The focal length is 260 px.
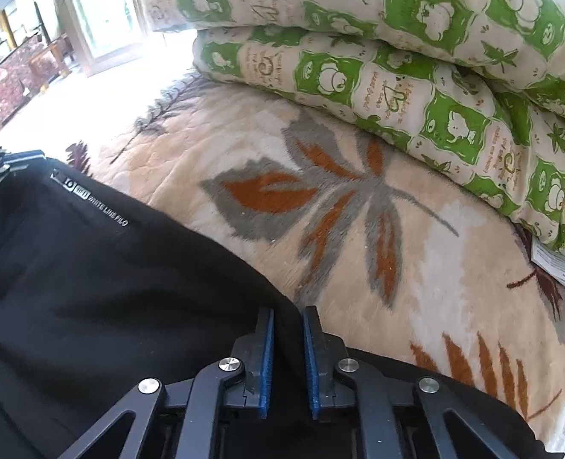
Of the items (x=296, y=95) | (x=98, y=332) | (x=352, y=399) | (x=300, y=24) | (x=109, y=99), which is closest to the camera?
(x=352, y=399)

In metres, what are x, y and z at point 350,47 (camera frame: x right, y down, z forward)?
(0.045, -0.125, 0.144)

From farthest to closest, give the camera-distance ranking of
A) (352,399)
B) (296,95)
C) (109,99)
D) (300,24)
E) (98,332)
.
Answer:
(109,99)
(296,95)
(300,24)
(98,332)
(352,399)

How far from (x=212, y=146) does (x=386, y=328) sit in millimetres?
160

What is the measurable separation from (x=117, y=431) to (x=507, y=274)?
8.56 inches

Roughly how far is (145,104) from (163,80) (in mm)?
57

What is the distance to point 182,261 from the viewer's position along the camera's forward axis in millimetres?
130

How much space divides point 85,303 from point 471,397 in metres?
0.22

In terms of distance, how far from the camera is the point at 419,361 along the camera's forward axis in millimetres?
110

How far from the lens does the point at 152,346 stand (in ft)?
0.35

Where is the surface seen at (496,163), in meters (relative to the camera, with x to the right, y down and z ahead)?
(0.140, -0.046, 0.127)

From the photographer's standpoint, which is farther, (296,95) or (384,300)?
(296,95)

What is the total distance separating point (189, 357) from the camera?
105mm

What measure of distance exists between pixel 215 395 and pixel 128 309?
8.4 centimetres

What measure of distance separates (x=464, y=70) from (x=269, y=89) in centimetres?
15.2

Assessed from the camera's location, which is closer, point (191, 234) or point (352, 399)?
point (352, 399)

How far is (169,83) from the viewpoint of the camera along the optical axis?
0.25 m

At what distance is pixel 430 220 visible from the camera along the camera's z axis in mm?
148

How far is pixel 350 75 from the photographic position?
14.9 cm

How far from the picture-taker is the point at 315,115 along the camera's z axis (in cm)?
19.5

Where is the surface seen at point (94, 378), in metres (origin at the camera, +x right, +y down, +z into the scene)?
(-0.097, 0.074, 0.092)

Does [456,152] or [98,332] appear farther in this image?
[456,152]

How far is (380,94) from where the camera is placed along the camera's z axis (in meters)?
0.15
